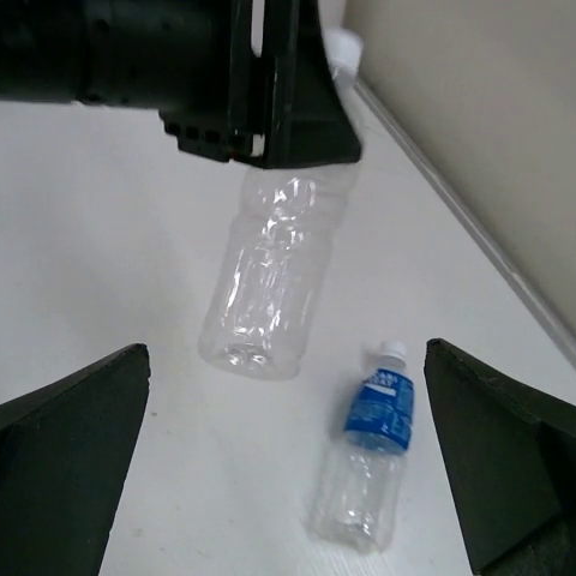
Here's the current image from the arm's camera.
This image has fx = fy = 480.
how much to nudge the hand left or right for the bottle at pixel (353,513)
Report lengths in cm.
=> Around 5.4 cm to the right.
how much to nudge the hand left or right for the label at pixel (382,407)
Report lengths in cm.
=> Around 8.3 cm to the right.
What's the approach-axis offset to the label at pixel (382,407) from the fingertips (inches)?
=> Roughly 5.1 in ahead of the tips.
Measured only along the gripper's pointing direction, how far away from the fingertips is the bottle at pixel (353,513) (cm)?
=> Looks like 4.9 cm.
